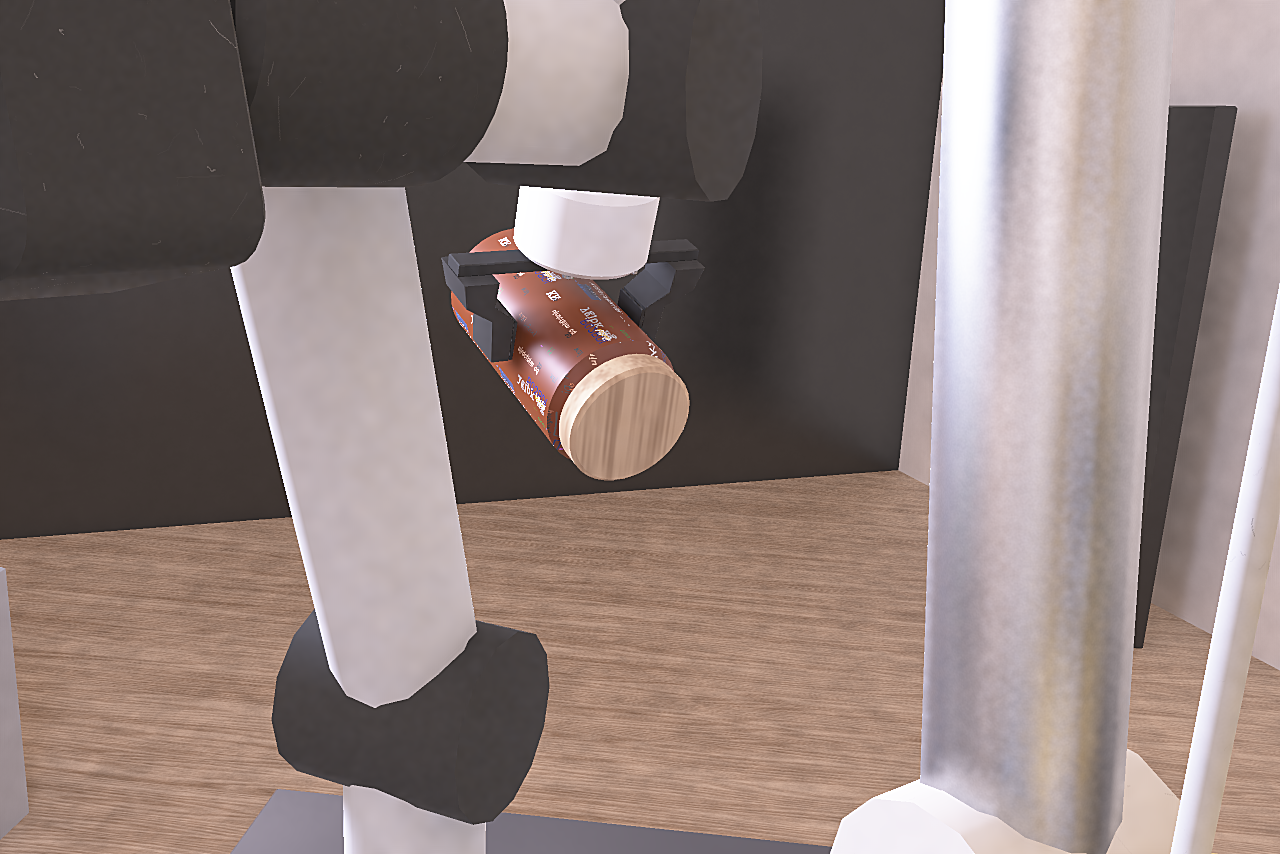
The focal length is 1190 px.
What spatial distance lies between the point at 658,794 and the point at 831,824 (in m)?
0.319

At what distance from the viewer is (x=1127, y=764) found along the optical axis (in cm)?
39.2

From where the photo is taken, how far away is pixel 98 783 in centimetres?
215.4

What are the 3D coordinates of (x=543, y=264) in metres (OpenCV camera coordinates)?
(-0.043, -0.073, 0.537)

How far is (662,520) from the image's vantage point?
366.2cm

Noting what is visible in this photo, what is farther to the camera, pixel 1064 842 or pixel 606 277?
pixel 606 277

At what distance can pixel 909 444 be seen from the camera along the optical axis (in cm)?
423.3

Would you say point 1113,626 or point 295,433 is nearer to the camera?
point 295,433

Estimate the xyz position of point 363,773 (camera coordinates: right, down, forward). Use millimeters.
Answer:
(-77, 97, 333)

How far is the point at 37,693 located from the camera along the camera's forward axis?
8.054 ft

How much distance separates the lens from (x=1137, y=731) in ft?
8.301

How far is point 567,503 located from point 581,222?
10.739 ft

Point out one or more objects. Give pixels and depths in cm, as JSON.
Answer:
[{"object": "jar", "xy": [585, 371], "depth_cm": 53.1}]

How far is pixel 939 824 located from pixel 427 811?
15.1 centimetres

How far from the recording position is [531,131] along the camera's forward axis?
0.245 meters

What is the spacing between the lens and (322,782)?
86.34 inches

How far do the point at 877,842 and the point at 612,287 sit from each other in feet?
11.108

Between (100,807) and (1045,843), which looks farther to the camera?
(100,807)
